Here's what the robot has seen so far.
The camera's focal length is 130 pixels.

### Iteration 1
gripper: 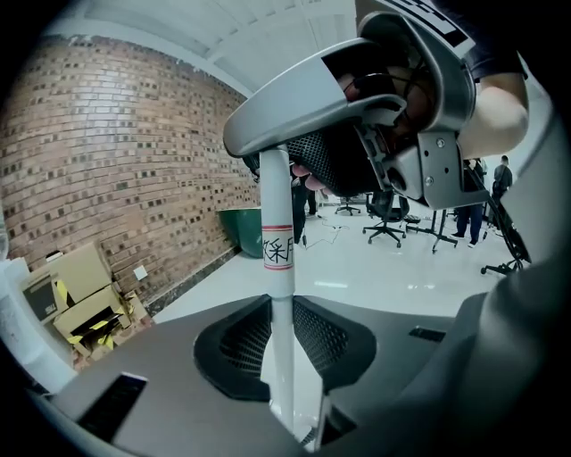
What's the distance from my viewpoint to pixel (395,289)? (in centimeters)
About 80.8 cm.

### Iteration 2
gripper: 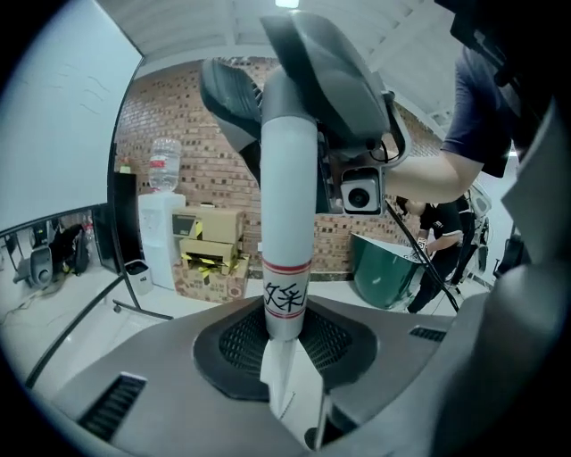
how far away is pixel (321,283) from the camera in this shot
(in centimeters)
Roughly 146.3 cm from the viewpoint.
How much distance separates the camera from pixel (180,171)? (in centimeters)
111.5 cm, roughly.
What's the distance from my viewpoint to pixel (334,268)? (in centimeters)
The depth is 149.0 cm.
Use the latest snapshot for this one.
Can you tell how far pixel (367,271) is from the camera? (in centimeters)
Close to 106.9 cm.
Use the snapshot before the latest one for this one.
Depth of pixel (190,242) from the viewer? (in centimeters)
It's about 119.4 cm away.
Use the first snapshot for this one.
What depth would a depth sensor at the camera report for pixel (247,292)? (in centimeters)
That's 108.6 cm.
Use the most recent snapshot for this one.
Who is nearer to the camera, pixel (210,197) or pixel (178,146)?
That's pixel (178,146).
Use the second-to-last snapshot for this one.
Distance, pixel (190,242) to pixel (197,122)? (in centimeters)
About 132.1 cm.
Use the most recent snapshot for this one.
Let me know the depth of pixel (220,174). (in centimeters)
Estimated at 116.7 cm.
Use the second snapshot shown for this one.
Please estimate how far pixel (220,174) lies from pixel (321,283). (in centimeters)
Around 159.7 cm, point to point.
